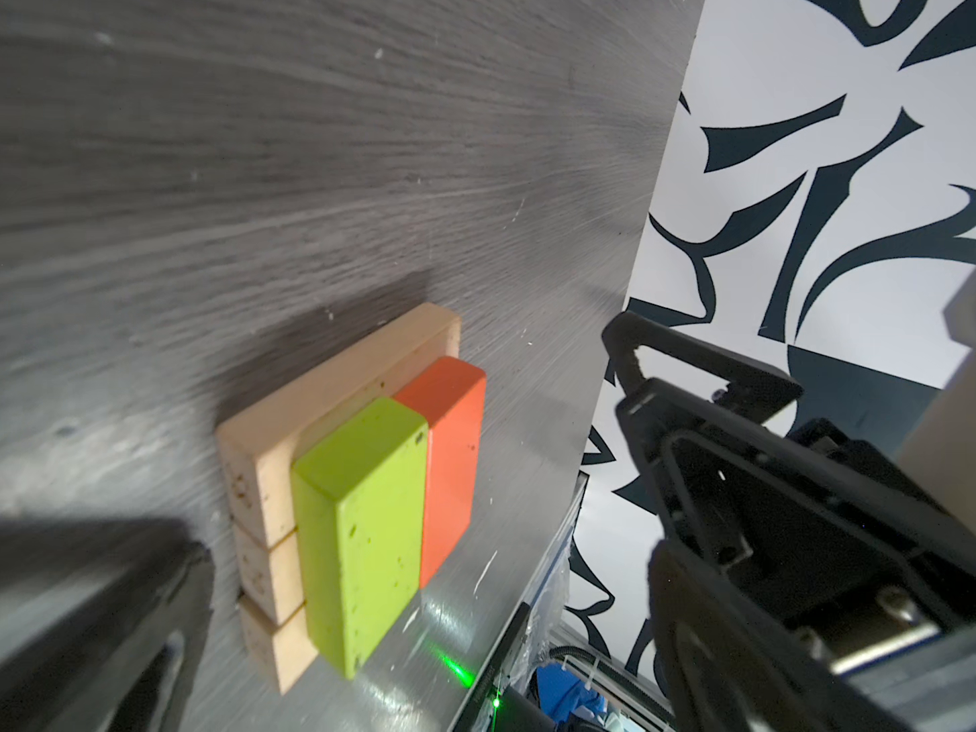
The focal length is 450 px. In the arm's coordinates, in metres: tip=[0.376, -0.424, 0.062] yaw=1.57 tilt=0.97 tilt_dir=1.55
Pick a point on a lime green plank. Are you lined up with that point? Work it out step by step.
Lime green plank: at (363, 533)
Where the gripper would land if lowered straight down: (373, 538)
Gap right in the image ≈ -0.002 m
Gap up in the image ≈ 0.004 m
Image right, in the arm's axes = (cos(yaw), sin(yaw)) = (cos(1.57), sin(1.57)) = (0.001, 1.000)
Image up, in the arm's axes = (-sin(yaw), cos(yaw)) = (-1.000, 0.001)
Move = gap right × image right + gap up × image up = -0.002 × (0.001, 1.000) + 0.004 × (-1.000, 0.001) = (-0.004, -0.002) m
New position = tip + move = (0.376, -0.424) + (-0.004, -0.002) = (0.372, -0.426) m
Length of the move = √((-0.004)² + (-0.002)²) = 0.004 m
Lined up (within 0.02 m)? 0.004 < 0.02, so yes
